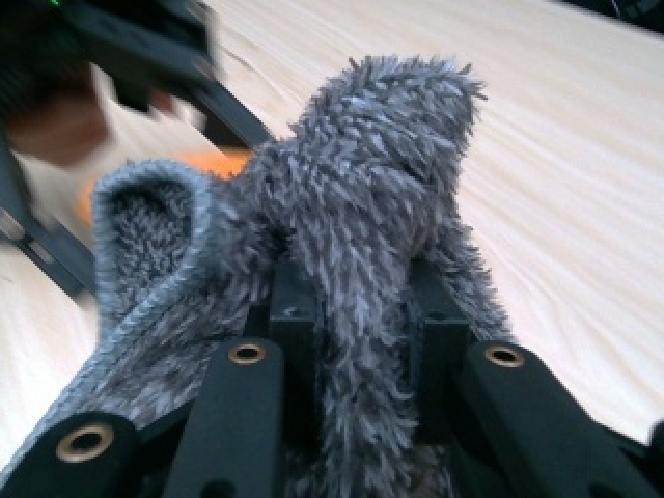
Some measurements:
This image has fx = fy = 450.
range to the point at 629,167 (cm):
31.4
depth at the point at 52,376 (cm):
20.1
lens-to-point at 376,90 distance (cm):
8.5
range to the point at 308,48 (cm):
41.7
the point at 654,233 or the point at 34,30 nearer camera:
point at 34,30
